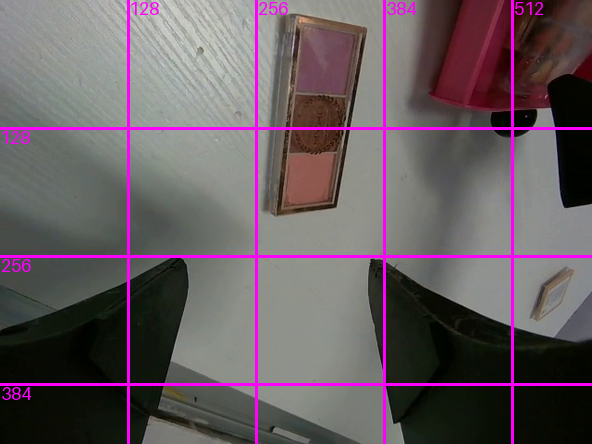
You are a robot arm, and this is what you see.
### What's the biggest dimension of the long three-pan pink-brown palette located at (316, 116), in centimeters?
10.2 centimeters

